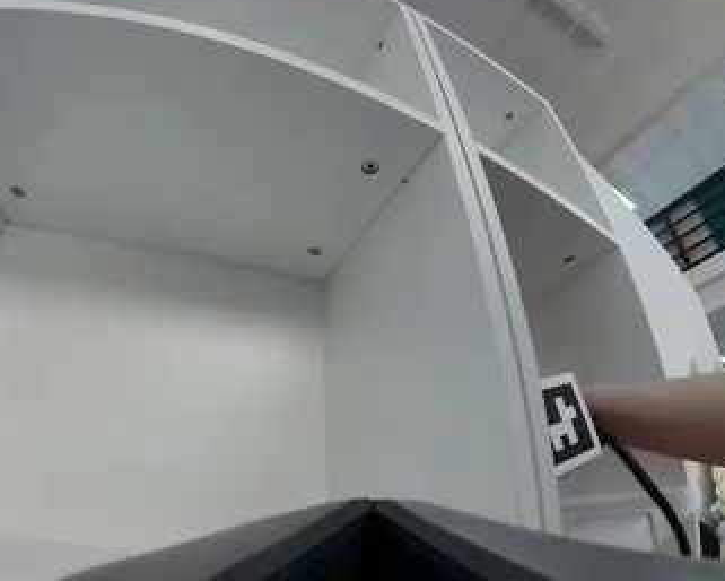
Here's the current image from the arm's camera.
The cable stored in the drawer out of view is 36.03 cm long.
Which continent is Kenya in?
Kenya is in Africa.
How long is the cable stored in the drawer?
The cable stored in the drawer is 36.03 cm long.
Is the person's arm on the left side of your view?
No, the arm is on the right side.
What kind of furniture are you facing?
White cabinets with open compartments
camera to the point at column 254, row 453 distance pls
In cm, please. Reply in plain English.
The z-distance from the camera to the point at column 254, row 453 is 29.7 cm.
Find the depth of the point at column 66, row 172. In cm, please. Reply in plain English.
Along the camera's viewing axis, the point at column 66, row 172 is 24.1 cm out.
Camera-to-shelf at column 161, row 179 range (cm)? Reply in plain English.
The range from the camera to the shelf at column 161, row 179 is 26.6 cm.
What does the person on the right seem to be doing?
Holding up a black-and-white marker
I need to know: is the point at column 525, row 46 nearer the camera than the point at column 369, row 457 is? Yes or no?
no
